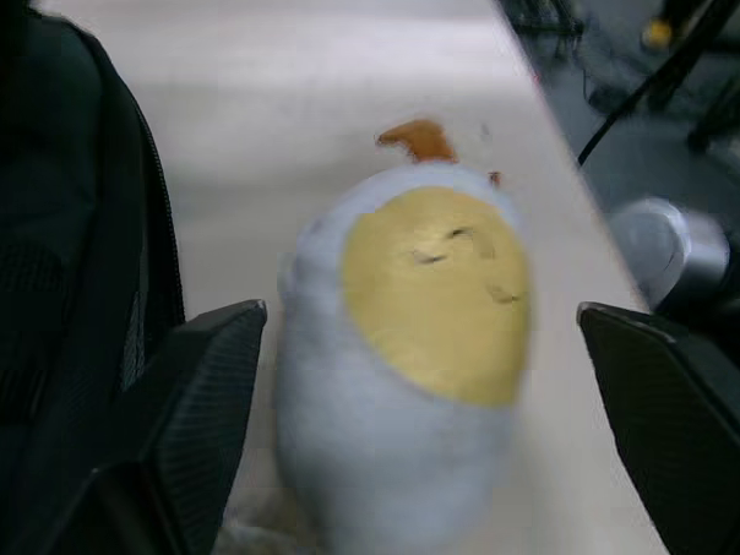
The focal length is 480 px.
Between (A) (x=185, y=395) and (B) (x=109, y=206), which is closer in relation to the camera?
(A) (x=185, y=395)

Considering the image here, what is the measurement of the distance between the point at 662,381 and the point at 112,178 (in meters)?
0.132

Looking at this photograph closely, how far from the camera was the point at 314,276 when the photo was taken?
3.88 inches

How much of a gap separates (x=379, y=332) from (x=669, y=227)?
33.6 cm

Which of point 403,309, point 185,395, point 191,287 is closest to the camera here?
point 185,395

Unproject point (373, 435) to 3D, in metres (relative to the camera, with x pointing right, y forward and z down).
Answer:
(0.000, 0.083, 0.027)

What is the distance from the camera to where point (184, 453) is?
0.208 feet

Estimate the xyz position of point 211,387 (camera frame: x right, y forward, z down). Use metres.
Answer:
(-0.024, 0.074, 0.017)

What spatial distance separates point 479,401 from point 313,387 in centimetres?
3.0

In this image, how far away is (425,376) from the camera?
3.33 inches

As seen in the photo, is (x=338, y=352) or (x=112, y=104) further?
(x=112, y=104)

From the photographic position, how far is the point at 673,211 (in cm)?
35.1

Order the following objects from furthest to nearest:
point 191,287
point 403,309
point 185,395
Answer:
point 191,287 → point 403,309 → point 185,395

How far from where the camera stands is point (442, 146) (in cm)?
14.7

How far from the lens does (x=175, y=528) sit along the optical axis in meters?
0.061

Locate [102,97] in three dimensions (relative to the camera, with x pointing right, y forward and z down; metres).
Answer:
(-0.079, 0.140, -0.053)

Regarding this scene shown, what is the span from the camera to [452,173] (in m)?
0.114

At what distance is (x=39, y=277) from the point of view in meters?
0.099

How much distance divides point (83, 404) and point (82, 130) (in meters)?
0.079

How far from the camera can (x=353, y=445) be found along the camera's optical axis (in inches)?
3.25

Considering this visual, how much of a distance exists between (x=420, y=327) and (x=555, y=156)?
13.4cm
